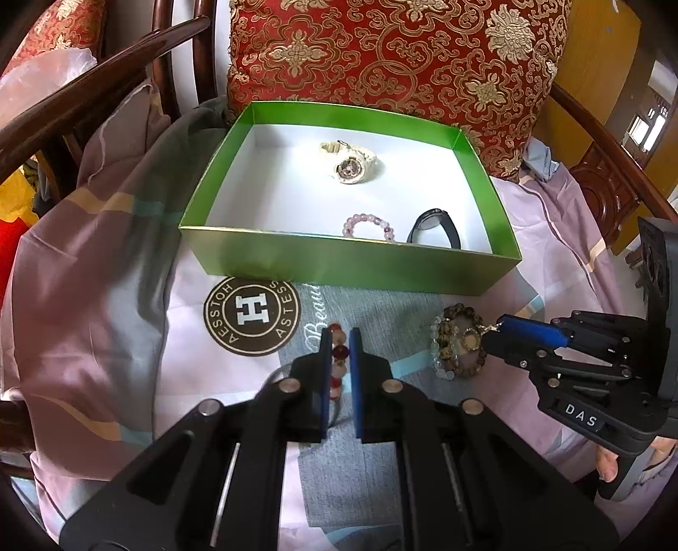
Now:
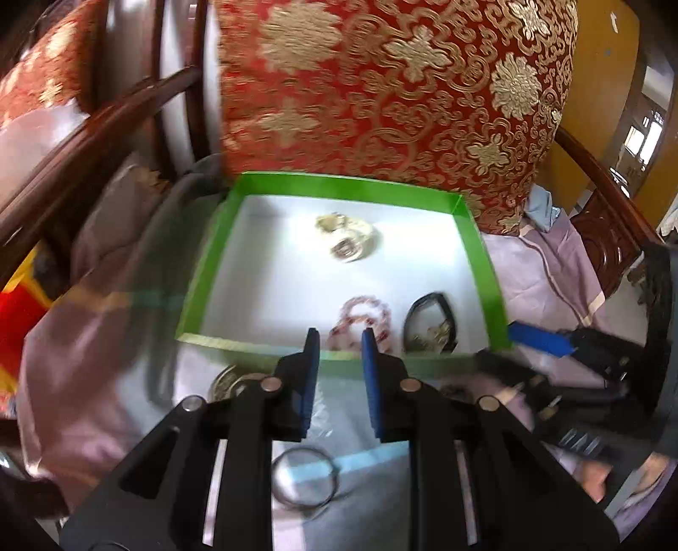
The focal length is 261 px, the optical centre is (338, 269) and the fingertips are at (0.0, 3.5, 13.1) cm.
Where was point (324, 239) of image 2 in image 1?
[328, 158]
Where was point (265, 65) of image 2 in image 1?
[277, 4]
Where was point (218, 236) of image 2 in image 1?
[225, 155]
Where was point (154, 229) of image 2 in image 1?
[163, 143]
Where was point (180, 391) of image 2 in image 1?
[175, 305]
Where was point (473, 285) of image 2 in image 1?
[476, 210]
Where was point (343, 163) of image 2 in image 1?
[348, 92]
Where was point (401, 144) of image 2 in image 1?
[404, 76]
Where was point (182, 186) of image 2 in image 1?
[191, 116]
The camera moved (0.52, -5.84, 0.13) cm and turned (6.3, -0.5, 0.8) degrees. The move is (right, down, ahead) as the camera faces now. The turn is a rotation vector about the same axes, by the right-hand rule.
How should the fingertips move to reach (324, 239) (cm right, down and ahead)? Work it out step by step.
Match in image 1: (328, 158)
Lens distortion: too large to triangulate
Depth by eye ≈ 28.2 cm
Right of the camera = (x - centre x) * depth / focal length = (324 - 338) * 28.2 / 261 = -1.5 cm
Down from the camera = (y - centre y) * depth / focal length = (239 - 269) * 28.2 / 261 = -3.2 cm
From the fingertips = (right, down, depth) - fingertips = (-1.5, -3.2, 28.2) - (0.0, 3.5, 13.1) = (-1.5, -6.7, 15.1) cm
Between the fingers? no
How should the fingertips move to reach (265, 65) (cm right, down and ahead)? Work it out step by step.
Match in image 1: (277, 4)
Lens distortion: too large to triangulate
Depth by eye ≈ 17.6 cm
Right of the camera ≈ -6.7 cm
Down from the camera ≈ -18.5 cm
From the fingertips = (right, down, depth) - fingertips = (-6.7, -18.5, 17.6) - (0.0, 3.5, 13.1) = (-6.7, -22.0, 4.5) cm
Between the fingers? no
